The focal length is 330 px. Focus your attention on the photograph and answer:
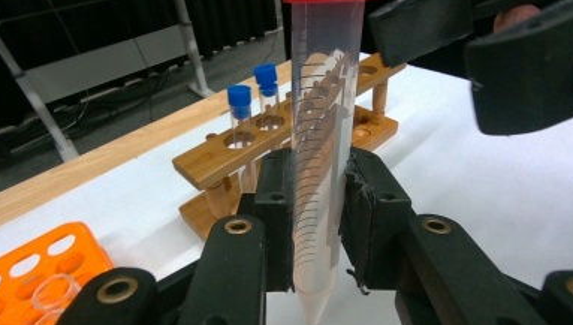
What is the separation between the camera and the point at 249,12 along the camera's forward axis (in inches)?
94.50

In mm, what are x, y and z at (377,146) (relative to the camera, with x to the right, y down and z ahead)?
(99, -18, 352)

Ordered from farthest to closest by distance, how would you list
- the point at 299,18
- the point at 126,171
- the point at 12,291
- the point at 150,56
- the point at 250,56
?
the point at 250,56 > the point at 150,56 > the point at 126,171 > the point at 12,291 > the point at 299,18

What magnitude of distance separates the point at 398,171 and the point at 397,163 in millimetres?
12

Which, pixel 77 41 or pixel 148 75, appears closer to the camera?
pixel 77 41

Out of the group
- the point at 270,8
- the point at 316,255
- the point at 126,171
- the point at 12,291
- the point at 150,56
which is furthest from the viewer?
the point at 270,8

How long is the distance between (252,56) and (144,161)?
2.052 metres

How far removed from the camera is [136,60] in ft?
5.303

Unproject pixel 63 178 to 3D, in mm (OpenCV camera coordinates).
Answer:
(-270, 20, 391)

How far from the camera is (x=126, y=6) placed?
69.59 inches

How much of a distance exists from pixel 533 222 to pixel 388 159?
0.132 meters

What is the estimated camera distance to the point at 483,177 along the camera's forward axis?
303mm

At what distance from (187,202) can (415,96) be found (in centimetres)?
32.0

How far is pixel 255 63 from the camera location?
7.148 feet

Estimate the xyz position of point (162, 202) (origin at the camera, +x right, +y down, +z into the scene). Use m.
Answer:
(-0.120, 0.039, 0.315)

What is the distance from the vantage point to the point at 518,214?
265 mm

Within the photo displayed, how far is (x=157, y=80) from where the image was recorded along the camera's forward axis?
6.957ft

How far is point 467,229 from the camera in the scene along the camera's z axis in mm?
259

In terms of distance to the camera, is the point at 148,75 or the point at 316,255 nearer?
the point at 316,255

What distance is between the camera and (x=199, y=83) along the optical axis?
1.830 m

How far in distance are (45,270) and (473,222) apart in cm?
31.3

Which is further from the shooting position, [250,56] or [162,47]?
[250,56]

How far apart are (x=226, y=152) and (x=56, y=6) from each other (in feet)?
5.983
